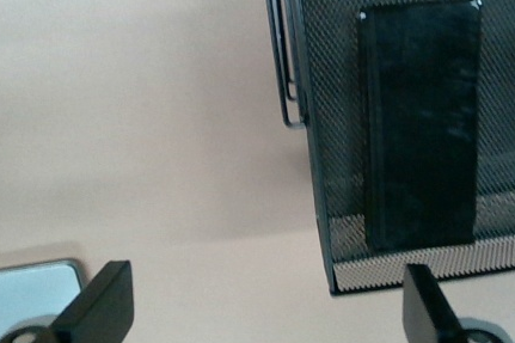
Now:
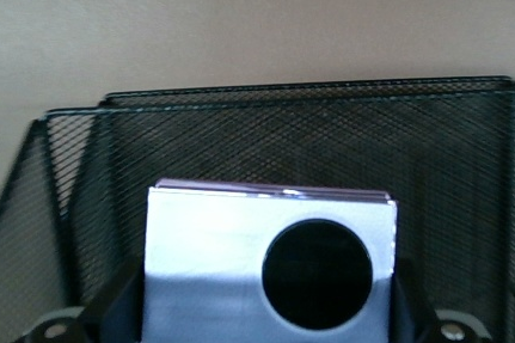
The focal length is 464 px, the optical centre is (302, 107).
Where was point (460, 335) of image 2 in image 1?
on the gripper
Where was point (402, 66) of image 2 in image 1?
out of view
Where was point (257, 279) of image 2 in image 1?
out of view
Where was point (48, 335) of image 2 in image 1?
on the gripper
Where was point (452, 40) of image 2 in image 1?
out of view
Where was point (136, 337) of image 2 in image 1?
on the gripper
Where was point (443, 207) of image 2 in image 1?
out of view
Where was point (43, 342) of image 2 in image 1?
on the gripper
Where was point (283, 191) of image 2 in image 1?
out of view
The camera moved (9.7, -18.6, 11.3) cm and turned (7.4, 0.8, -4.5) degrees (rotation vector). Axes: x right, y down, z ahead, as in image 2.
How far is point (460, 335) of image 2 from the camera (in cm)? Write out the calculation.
Match in image 1: it moves with the camera, so can't triangulate
Depth by eye ≈ 10.6 cm
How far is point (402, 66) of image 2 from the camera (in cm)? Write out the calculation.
Match in image 1: out of view, so can't triangulate
Depth by eye ≈ 27.5 cm
